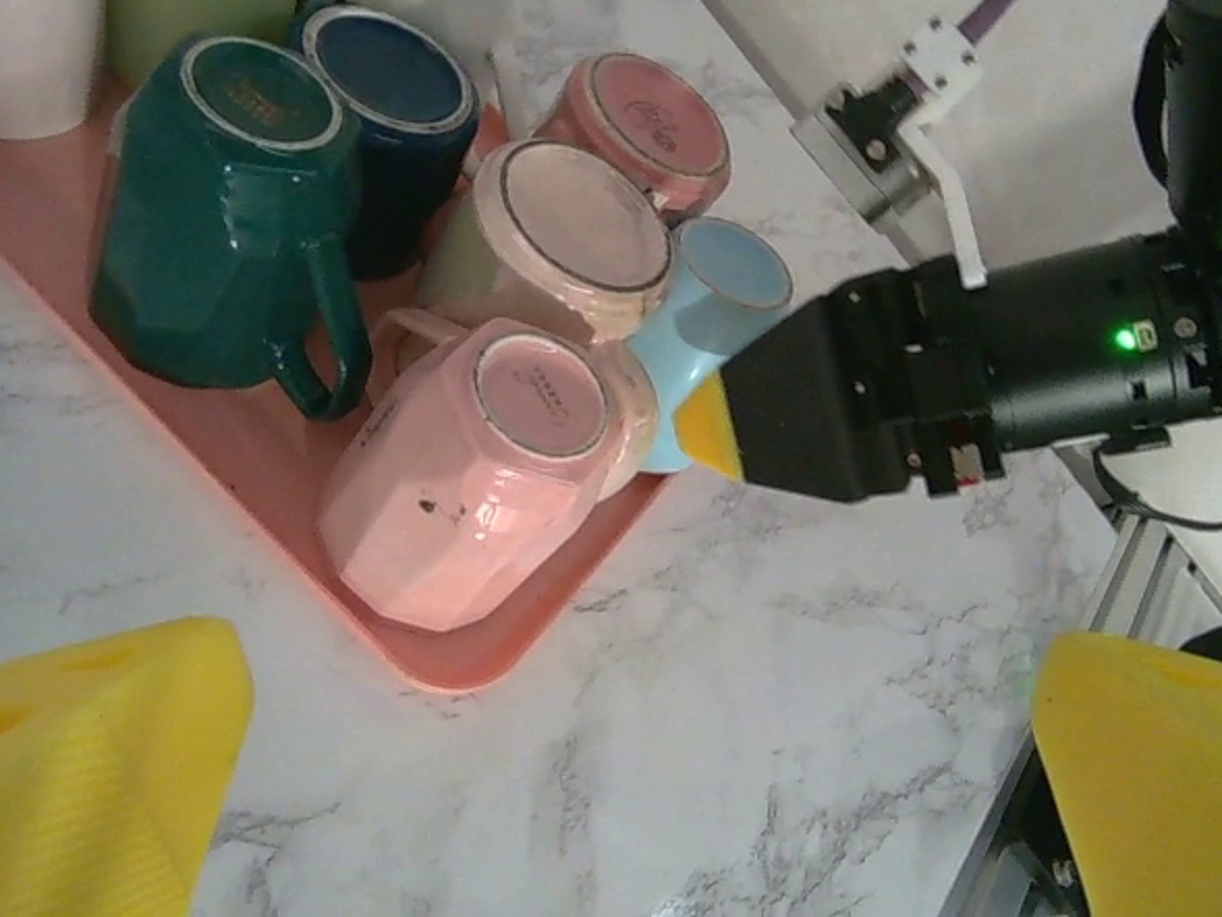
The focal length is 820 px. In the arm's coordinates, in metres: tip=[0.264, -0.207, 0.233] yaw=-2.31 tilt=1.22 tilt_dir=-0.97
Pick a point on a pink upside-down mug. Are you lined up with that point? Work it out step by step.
Pink upside-down mug: at (494, 461)
Where the gripper would land if it went straight down: (265, 870)
Gap right in the picture: about 0.016 m
Gap up in the picture: about 0.095 m
Picture right, in the arm's axes = (cos(yaw), sin(yaw)) = (cos(-2.31), sin(-2.31)) = (-0.674, -0.739)
Picture up, in the arm's axes = (-sin(yaw), cos(yaw)) = (0.739, -0.674)
Move = gap right * picture right + gap up * picture up = 0.016 * (-0.674, -0.739) + 0.095 * (0.739, -0.674) = (0.059, -0.076) m
Goal = tip + move = (0.264, -0.207) + (0.059, -0.076) = (0.323, -0.283) m
Distance to move = sqrt(0.059^2 + (-0.076)^2) = 0.096 m
Lined up (within 0.02 m)? 0.096 >= 0.02, so no
